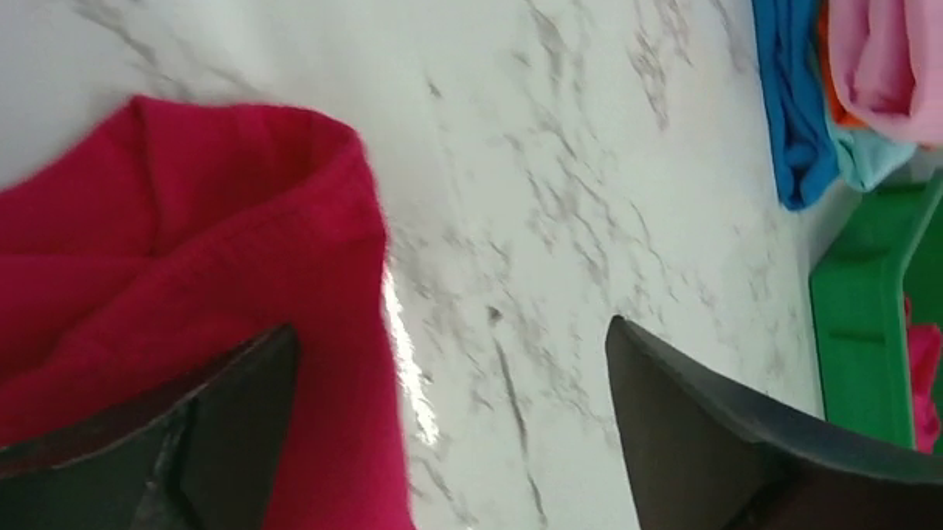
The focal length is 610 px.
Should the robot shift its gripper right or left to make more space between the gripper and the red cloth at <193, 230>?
right
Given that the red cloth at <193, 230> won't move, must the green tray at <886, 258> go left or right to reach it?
left
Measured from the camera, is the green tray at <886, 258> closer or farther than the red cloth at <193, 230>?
farther
